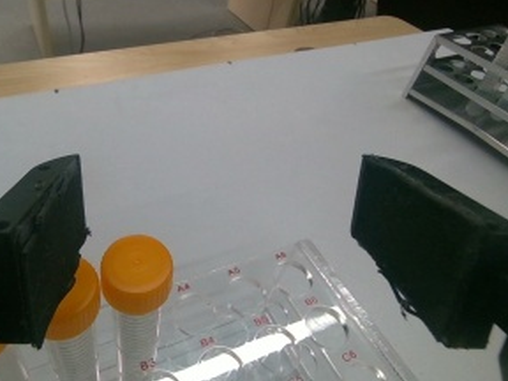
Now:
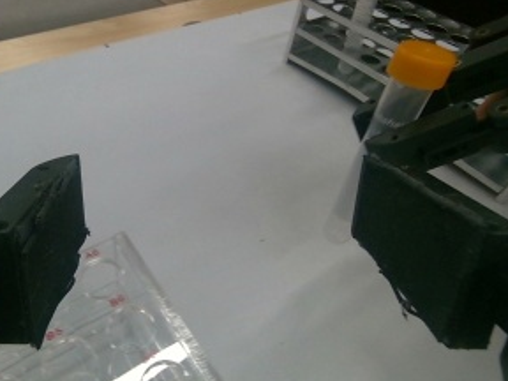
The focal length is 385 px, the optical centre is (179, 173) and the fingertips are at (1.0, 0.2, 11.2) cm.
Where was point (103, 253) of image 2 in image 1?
[289, 256]
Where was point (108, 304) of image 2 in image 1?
[305, 303]
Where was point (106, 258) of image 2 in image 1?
[293, 261]
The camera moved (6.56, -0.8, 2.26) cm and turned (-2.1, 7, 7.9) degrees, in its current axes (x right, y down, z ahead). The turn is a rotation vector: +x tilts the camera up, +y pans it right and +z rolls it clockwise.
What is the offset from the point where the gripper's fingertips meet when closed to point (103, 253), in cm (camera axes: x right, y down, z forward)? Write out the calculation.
Match in image 1: (289, 256)
Lens distortion: small
Without the rotation = (289, 256) rotated by (2.1, -7, -7.9) degrees = (248, 227)
Shift in x = 248 - 103 = 145 px
Pixels from centre = 248 - 179 = 69 px
Depth = (focal length · move right - pixels from centre · move ahead) / shift = (385 · 6.56 - 69 · 2.26) / 145 = (2525.6 - 155.94) / 145 = 2369.66 / 145 = 16.3 cm
Right of the camera = (x - centre x) · depth / focal length = (103 - 179) · 16.3 / 385 = -3.2 cm
Down from the camera = (y - centre y) · depth / focal length = (253 - 173) · 16.3 / 385 = 3.4 cm
Offset = (right, down, depth) - fingertips = (-3.2, 3.4, 16.3) - (1.0, 0.2, 11.2) = (-4.2, 3.2, 5.1) cm
Between the fingers? no
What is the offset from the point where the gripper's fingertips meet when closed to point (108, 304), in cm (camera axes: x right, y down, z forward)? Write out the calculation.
Match in image 1: (305, 303)
Lens distortion: small
Without the rotation = (305, 303) rotated by (2.1, -7, -7.9) degrees = (269, 269)
Shift in x = 269 - 108 = 161 px
Pixels from centre = 269 - 179 = 90 px
Depth = (focal length · move right - pixels from centre · move ahead) / shift = (385 · 6.56 - 90 · 2.26) / 161 = (2525.6 - 203.4) / 161 = 2322.2 / 161 = 14.4 cm
Right of the camera = (x - centre x) · depth / focal length = (108 - 179) · 14.4 / 385 = -2.7 cm
Down from the camera = (y - centre y) · depth / focal length = (304 - 173) · 14.4 / 385 = 4.9 cm
Offset = (right, down, depth) - fingertips = (-2.7, 4.9, 14.4) - (1.0, 0.2, 11.2) = (-3.7, 4.7, 3.2) cm
Between the fingers? no
